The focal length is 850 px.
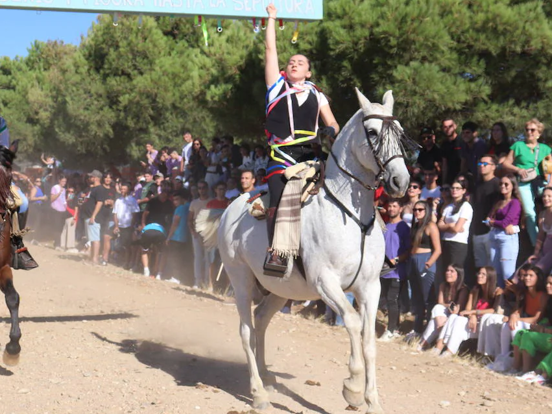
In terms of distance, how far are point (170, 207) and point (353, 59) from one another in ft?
17.1

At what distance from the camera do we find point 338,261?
722 centimetres

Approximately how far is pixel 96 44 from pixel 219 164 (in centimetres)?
1518

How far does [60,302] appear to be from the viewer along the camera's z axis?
524 inches

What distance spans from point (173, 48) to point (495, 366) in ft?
73.4

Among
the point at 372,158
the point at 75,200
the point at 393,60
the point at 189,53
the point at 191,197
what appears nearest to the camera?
the point at 372,158

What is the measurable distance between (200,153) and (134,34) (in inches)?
488

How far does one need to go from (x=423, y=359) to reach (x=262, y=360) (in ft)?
8.92

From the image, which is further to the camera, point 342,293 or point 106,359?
point 106,359

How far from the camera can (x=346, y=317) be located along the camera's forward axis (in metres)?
7.11

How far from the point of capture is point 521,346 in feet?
31.8

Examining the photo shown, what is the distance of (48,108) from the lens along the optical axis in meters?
38.0

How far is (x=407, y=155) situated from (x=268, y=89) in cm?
149

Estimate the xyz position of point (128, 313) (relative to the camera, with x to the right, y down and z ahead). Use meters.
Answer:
(-2.20, 1.58, 12.59)

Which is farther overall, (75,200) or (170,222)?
(75,200)

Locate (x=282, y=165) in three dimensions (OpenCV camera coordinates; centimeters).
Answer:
(6, -39, 789)

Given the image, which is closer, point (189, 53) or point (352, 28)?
point (352, 28)

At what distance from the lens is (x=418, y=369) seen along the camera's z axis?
32.2 feet

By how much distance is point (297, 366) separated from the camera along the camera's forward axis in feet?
31.2

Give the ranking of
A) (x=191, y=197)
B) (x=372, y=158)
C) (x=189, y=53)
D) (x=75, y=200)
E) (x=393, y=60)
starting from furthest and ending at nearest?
(x=189, y=53), (x=75, y=200), (x=191, y=197), (x=393, y=60), (x=372, y=158)

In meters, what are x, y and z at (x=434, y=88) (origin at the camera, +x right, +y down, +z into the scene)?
(2.71, -2.02, 14.43)

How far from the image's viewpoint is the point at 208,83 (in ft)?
62.2

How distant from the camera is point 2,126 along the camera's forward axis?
9728 millimetres
